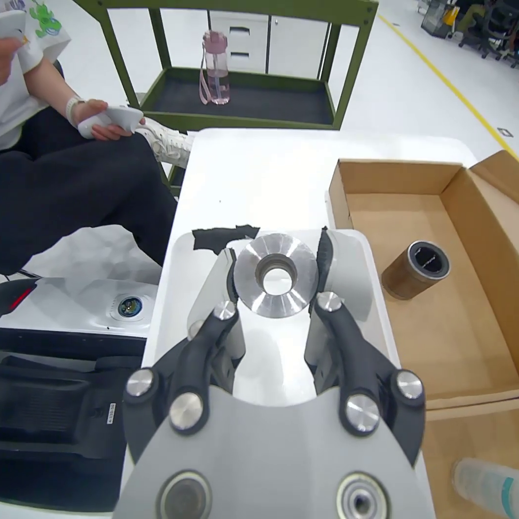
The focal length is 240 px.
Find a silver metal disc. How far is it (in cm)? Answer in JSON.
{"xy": [302, 269], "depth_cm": 11.3}
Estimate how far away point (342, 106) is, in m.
0.69
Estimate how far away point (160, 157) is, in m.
0.56
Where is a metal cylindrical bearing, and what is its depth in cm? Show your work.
Location: (407, 274)
Endpoints: (392, 296), (440, 248)
Size in the image = √((440 - 392)² + (296 - 248)²) = 68 px
Real size ≈ 8.2 cm
Depth = focal length × real size / size in the image = 240 × 8.2 / 68 = 28.9 cm
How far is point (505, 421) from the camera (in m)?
0.24
